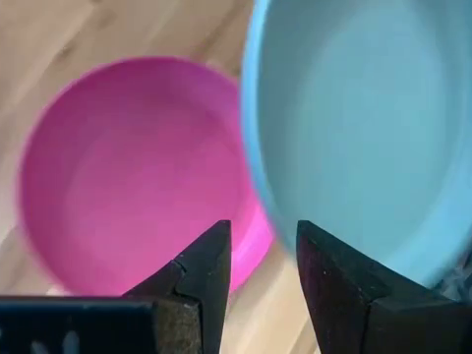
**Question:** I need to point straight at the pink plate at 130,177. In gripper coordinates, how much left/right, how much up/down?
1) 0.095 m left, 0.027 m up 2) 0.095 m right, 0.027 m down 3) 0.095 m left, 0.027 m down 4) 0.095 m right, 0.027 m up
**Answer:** 3

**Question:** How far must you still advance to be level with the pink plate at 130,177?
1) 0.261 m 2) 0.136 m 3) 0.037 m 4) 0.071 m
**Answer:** 2

